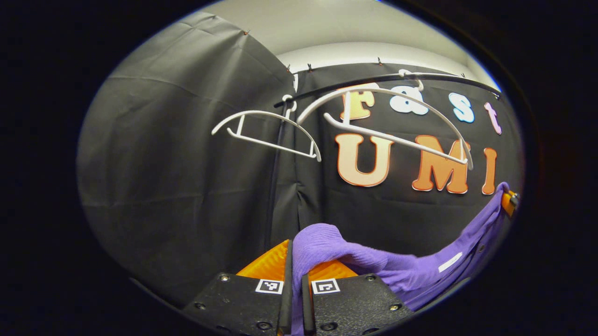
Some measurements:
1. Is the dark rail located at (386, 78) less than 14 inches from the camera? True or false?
True
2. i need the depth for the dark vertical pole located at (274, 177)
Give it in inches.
17.1 inches
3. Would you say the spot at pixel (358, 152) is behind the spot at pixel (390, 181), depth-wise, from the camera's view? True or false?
True
